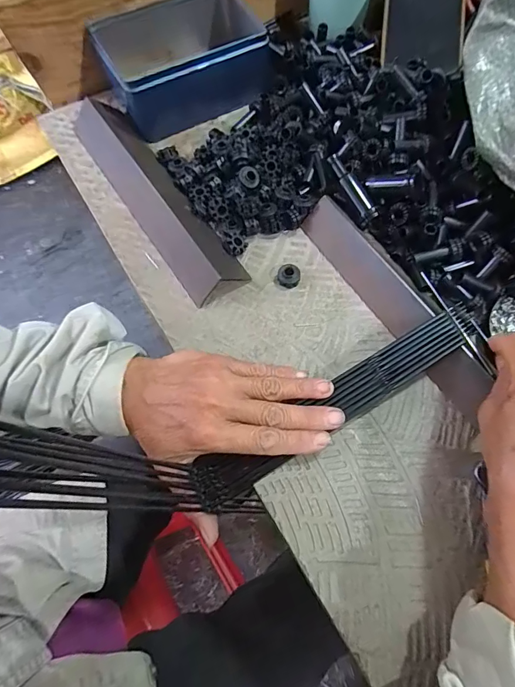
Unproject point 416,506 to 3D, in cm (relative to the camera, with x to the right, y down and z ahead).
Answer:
(11.1, 11.3, 27.3)

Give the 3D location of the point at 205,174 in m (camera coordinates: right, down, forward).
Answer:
(-0.044, -0.153, 0.386)

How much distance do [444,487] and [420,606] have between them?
0.075 metres

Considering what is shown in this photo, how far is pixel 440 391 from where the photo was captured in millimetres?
301

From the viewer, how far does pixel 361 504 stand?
0.278 meters

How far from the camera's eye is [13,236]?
1.495 m

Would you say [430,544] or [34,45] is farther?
[34,45]

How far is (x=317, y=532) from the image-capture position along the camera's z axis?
0.274m

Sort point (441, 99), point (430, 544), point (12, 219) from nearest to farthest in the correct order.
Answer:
1. point (430, 544)
2. point (441, 99)
3. point (12, 219)

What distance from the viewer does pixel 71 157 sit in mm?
427

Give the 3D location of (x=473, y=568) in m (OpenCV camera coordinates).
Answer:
(0.144, 0.148, 0.256)

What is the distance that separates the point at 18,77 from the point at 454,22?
147.6 cm

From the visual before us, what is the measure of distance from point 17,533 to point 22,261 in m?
1.181

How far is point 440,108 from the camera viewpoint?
13.35 inches

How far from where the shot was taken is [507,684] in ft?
0.567

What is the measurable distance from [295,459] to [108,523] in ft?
0.927

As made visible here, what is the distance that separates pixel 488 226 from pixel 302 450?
0.235 meters

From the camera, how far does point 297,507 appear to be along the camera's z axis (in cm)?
28.2

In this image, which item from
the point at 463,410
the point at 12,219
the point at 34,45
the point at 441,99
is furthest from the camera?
the point at 12,219

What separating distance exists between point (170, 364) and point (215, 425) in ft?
0.211

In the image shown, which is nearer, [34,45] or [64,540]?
[34,45]

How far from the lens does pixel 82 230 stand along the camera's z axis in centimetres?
145.2

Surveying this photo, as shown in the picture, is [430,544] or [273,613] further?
[273,613]
